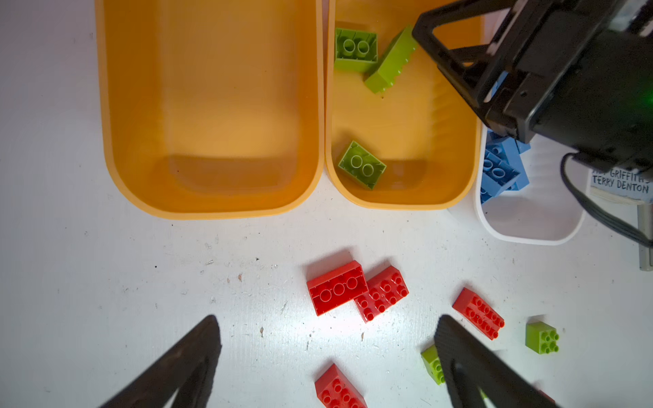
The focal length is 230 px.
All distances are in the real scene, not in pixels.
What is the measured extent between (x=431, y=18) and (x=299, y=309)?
284mm

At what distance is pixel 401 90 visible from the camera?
11.12 inches

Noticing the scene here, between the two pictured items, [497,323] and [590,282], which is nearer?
[497,323]

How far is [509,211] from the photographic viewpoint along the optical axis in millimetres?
328

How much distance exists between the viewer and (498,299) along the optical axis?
33.2 cm

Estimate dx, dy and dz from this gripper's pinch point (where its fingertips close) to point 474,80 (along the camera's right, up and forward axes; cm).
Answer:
(9.2, 12.1, 4.8)

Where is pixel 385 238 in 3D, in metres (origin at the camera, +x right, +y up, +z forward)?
(0.072, -0.045, 0.290)

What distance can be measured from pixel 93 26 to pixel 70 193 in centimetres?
14.9

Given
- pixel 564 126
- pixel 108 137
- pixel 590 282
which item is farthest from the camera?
pixel 590 282

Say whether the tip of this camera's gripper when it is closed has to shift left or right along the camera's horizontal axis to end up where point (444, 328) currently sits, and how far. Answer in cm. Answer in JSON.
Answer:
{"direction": "right", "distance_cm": 4.6}

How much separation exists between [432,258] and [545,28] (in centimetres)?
24.6

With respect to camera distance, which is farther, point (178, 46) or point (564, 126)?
point (178, 46)

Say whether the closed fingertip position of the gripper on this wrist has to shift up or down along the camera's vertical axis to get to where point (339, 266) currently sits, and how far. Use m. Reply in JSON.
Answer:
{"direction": "down", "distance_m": 0.024}

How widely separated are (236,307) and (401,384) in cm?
23.5

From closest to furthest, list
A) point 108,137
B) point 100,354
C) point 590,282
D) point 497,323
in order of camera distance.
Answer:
point 108,137, point 100,354, point 497,323, point 590,282

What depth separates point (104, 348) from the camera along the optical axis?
22.6 centimetres

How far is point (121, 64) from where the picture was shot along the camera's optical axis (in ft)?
0.57

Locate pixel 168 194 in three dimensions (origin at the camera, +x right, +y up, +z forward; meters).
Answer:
(-0.142, 0.005, 0.202)

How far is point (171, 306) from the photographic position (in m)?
0.24

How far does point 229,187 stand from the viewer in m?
0.24

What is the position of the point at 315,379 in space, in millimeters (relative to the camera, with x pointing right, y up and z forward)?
(-17, -202, 275)

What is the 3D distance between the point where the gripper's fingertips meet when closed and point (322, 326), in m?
0.20

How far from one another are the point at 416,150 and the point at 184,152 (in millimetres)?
265

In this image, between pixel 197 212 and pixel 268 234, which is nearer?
pixel 197 212

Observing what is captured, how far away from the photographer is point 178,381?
0.07 metres

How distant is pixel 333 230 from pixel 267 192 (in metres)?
0.09

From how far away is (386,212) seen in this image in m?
0.29
